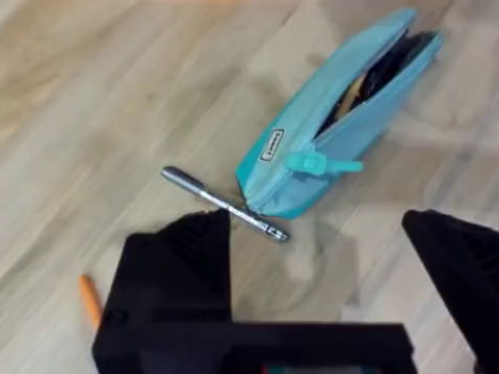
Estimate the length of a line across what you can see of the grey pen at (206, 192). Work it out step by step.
Real span ~ 14.0 cm
Edge pixels: (163, 168), (287, 239)
Apparent span = sqrt((287 - 163)**2 + (239 - 168)**2) = 143 px
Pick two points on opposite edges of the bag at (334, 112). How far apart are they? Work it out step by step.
Real span ~ 7.7 cm
Edge pixels: (304, 86), (371, 143)
Apparent span = sqrt((371 - 304)**2 + (143 - 86)**2) = 88 px
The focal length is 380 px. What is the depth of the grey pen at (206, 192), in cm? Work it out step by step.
Distance from the camera = focal length * real span / apparent span = 380 * 14.0 / 143 = 37.2 cm
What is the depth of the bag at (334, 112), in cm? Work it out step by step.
Distance from the camera = focal length * real span / apparent span = 380 * 7.7 / 88 = 33.2 cm
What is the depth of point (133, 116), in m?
0.39
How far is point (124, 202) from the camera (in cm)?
37.6
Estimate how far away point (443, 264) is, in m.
0.15
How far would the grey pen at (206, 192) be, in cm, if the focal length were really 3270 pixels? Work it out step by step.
Distance from the camera = focal length * real span / apparent span = 3270 * 14.0 / 143 = 320.1 cm
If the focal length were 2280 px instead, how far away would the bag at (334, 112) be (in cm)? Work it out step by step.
Distance from the camera = focal length * real span / apparent span = 2280 * 7.7 / 88 = 199.5 cm
